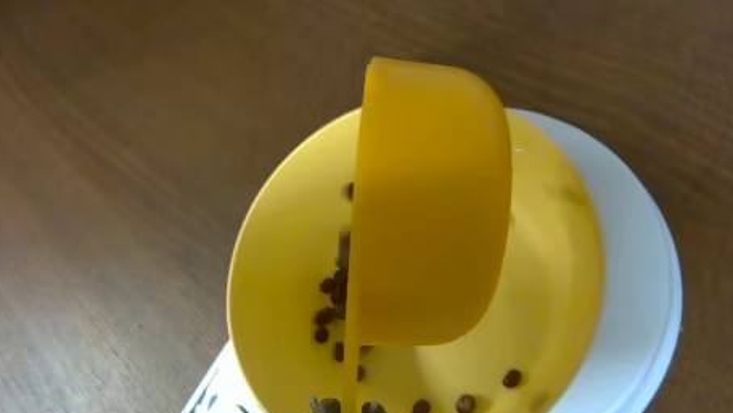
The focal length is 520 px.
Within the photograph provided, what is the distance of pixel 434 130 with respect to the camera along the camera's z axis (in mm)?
107

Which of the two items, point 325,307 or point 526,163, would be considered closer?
point 526,163

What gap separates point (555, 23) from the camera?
274 mm

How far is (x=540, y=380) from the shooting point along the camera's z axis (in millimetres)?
160

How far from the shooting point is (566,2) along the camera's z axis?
0.276 meters

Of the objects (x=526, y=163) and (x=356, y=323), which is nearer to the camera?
(x=356, y=323)

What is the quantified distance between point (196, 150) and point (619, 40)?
0.248 metres

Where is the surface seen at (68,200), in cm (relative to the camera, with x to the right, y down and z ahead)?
(-21.2, -0.4, 36.6)

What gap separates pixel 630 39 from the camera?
0.835ft

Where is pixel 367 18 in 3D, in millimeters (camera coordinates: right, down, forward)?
(0, -114, 326)

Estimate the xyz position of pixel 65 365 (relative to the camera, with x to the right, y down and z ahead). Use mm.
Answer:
(-183, 97, 307)

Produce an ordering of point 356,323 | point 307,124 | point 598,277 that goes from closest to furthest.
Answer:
1. point 356,323
2. point 598,277
3. point 307,124

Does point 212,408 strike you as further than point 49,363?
No

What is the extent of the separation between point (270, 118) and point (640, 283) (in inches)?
8.90

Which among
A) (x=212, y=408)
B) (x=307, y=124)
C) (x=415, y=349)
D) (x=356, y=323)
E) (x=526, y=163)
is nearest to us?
(x=356, y=323)

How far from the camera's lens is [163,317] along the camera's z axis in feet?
0.961

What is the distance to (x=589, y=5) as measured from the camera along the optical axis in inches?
10.64

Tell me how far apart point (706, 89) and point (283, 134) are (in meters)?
0.214

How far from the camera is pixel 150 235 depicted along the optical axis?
322mm

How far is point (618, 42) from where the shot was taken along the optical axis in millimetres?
256

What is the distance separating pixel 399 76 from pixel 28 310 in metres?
0.337

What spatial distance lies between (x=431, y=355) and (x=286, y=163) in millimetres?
87

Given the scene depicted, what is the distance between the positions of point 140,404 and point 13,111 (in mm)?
307
